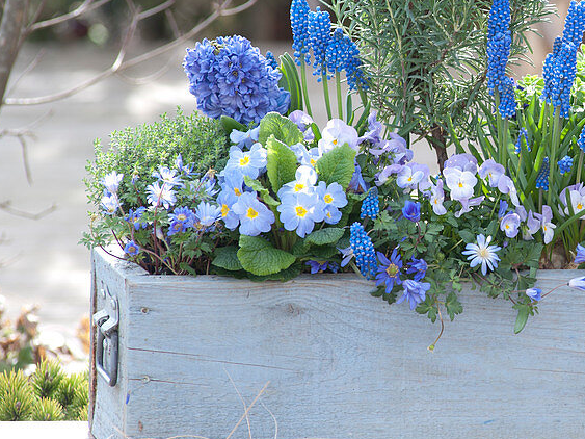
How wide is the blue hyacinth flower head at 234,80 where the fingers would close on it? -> To fit around the blue hyacinth flower head at 234,80, the fingers should spread 7 centimetres.
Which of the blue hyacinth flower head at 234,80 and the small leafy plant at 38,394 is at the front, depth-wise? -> Depth-wise, of the blue hyacinth flower head at 234,80 and the small leafy plant at 38,394, the nearer is the blue hyacinth flower head.
